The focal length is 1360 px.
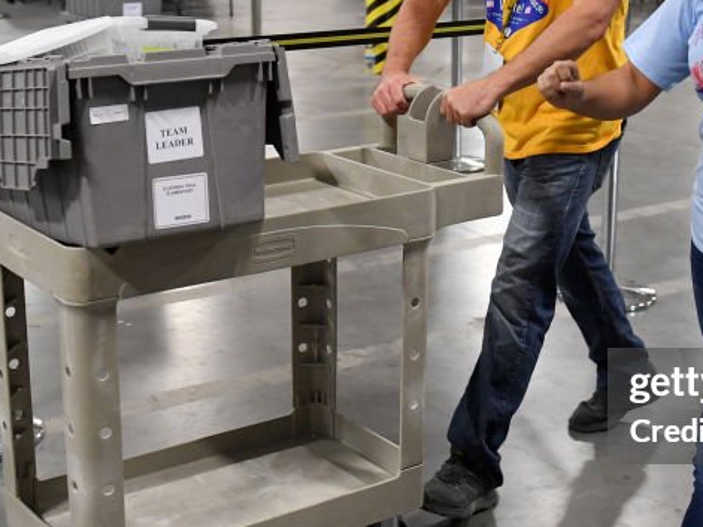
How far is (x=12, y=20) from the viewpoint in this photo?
12.7 m

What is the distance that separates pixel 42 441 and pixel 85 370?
55.1 inches

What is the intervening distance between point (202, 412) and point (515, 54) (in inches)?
59.1

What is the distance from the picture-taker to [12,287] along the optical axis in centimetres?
289

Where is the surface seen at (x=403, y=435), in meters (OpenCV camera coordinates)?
(0.12, 0.38, 3.06)

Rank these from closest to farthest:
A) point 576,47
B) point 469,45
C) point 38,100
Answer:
point 38,100 → point 576,47 → point 469,45

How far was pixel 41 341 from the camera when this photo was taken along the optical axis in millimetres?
4699

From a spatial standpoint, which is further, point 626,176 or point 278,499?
point 626,176

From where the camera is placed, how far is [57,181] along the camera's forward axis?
8.26 ft

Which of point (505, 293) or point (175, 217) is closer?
point (175, 217)

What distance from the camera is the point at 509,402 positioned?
3358mm

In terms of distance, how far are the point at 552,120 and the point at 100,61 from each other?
118 centimetres

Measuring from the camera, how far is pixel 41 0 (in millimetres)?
14121

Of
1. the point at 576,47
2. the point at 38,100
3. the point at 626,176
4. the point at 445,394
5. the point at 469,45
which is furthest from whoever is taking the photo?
the point at 469,45

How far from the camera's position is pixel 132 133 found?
8.16ft

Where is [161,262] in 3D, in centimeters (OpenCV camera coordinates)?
(-35, 0, 260)

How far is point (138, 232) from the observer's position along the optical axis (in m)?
2.50

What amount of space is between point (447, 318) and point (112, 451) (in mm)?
2377

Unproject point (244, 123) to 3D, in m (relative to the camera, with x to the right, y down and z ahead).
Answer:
(-0.20, -0.27, 2.63)

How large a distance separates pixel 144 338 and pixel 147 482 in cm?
165

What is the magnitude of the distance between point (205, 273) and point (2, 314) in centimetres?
51

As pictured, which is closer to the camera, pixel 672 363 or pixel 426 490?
pixel 426 490

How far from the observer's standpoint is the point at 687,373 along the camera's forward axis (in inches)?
171
